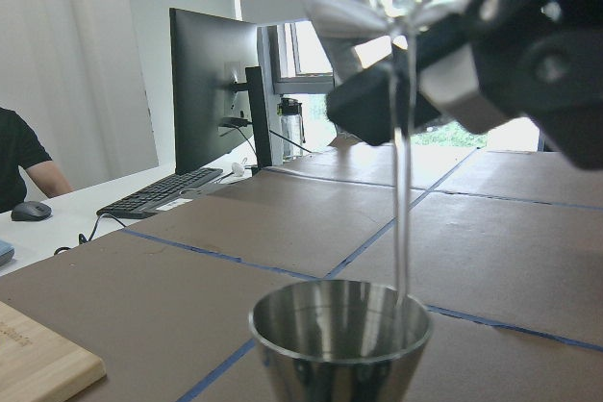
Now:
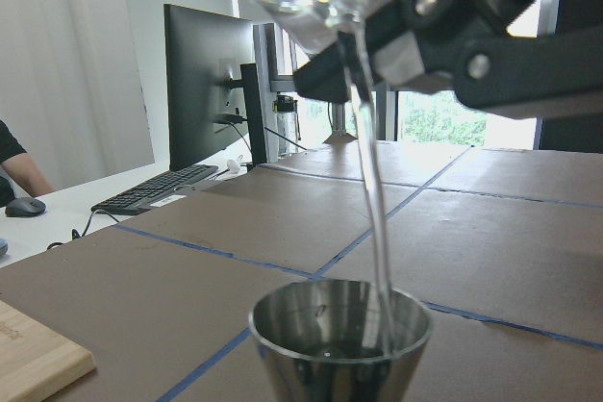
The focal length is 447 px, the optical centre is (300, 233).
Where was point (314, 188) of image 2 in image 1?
[321, 192]
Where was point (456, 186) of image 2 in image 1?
[463, 188]
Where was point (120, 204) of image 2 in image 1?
[126, 208]
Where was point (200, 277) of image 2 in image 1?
[208, 282]
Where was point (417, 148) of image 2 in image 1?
[422, 150]
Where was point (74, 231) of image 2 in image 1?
[81, 235]
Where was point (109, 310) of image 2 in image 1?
[118, 315]
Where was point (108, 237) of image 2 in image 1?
[115, 241]
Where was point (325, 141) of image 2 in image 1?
[330, 144]
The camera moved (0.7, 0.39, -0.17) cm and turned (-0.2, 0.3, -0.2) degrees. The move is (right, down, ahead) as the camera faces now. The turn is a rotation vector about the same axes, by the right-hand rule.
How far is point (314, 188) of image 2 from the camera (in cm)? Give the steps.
Same point in image 1: (321, 192)
Lens distortion: small
Corrected for the turn = (321, 192) rotated by (0.2, -0.3, 0.2) degrees = (319, 191)
Parallax in x = 319 - 314 = 5 px, too small to triangulate
Estimated depth ~ 88.7 cm
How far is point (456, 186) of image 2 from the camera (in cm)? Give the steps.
Same point in image 1: (463, 188)
Lens distortion: small
Corrected for the turn = (463, 188) rotated by (0.2, -0.3, 0.2) degrees = (461, 187)
Parallax in x = 461 - 456 = 5 px, too small to triangulate
Estimated depth ~ 84.9 cm
